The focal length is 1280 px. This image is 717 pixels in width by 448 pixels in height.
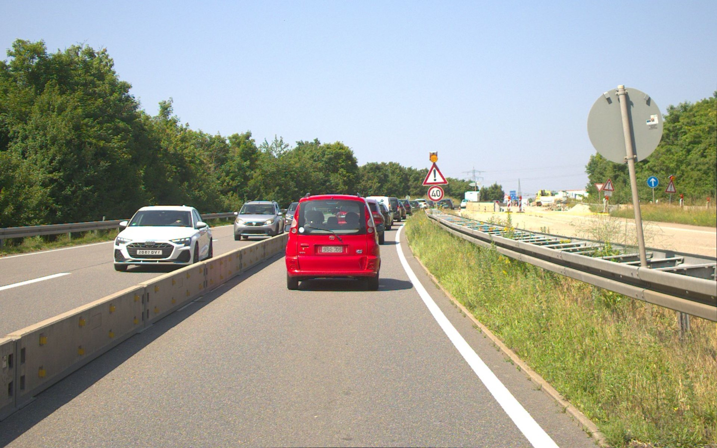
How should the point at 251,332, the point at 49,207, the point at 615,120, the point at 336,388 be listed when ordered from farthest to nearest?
1. the point at 49,207
2. the point at 251,332
3. the point at 615,120
4. the point at 336,388

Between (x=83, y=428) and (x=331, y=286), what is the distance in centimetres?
1435

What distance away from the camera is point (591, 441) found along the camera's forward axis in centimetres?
822

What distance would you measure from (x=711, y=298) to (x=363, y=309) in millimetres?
9491

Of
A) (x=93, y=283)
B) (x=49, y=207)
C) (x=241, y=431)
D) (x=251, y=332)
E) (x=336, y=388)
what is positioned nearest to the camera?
(x=241, y=431)

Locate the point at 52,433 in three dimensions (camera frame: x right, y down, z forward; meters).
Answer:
(-1.99, 1.40, 8.39)

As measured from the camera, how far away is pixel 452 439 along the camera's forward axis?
8345mm

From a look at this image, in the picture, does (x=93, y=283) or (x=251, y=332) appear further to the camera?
(x=93, y=283)

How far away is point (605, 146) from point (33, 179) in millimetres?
39751

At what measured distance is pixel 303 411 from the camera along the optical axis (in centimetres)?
940

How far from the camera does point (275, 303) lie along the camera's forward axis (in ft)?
63.3

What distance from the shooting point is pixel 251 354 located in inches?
507

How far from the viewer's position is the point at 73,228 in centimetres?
4457

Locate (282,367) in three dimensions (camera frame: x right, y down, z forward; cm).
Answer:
(-69, 139, 1206)

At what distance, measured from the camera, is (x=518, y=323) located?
14414 mm

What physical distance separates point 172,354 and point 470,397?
378cm

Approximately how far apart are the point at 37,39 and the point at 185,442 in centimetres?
5473

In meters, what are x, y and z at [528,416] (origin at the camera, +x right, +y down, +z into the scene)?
(1.25, 1.41, 9.24)

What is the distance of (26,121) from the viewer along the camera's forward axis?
5453 centimetres

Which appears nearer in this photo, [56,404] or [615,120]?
[56,404]

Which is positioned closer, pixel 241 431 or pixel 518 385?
pixel 241 431

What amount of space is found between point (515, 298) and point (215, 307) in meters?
4.43

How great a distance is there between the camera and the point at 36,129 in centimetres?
5428
